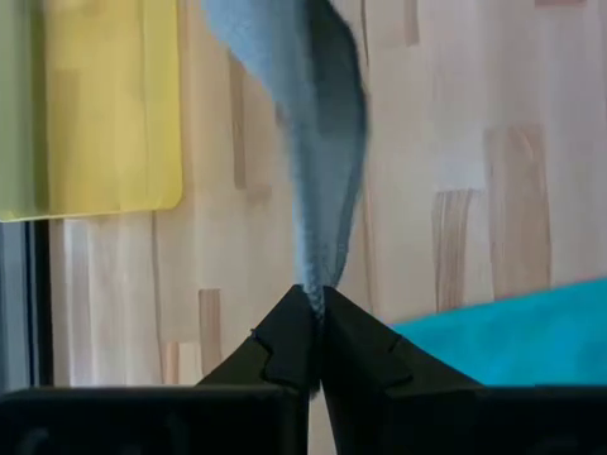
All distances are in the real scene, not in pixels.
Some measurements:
est. distance the spot at pixel (204, 49) to the spot at pixel (430, 97):
0.223 metres.
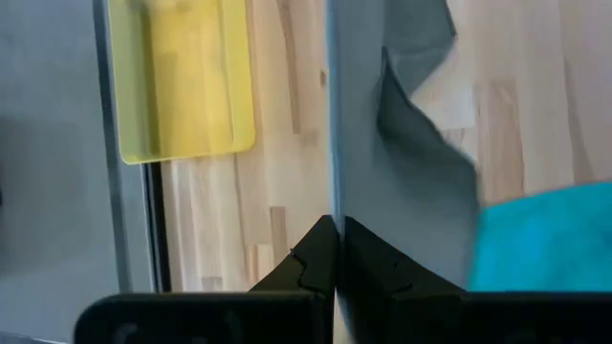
est. distance the spot at pixel (50, 145) to the spot at pixel (495, 264):
2.327 metres.
